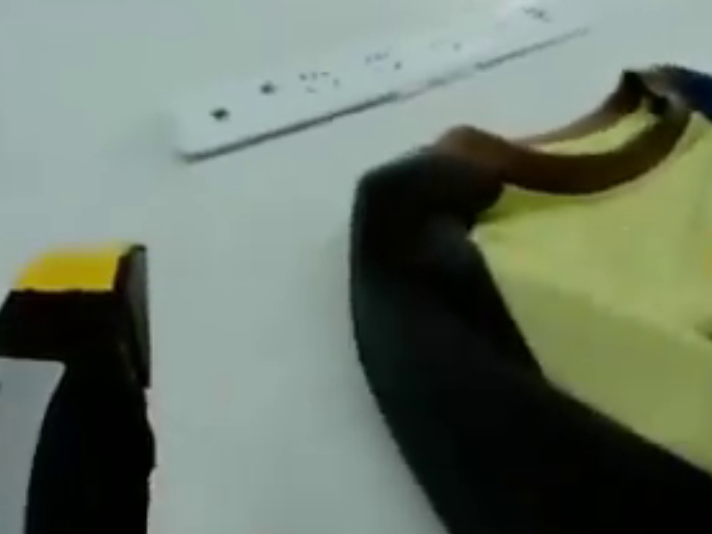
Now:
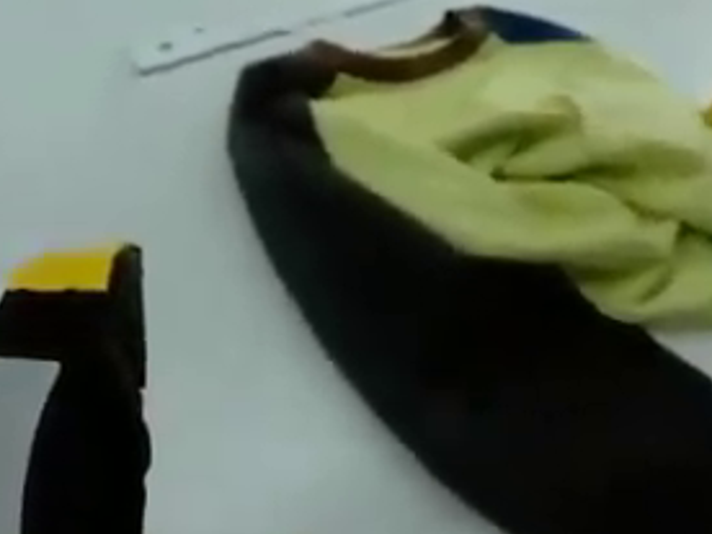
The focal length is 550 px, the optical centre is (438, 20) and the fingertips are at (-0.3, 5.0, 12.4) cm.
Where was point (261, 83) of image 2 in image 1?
[392, 206]
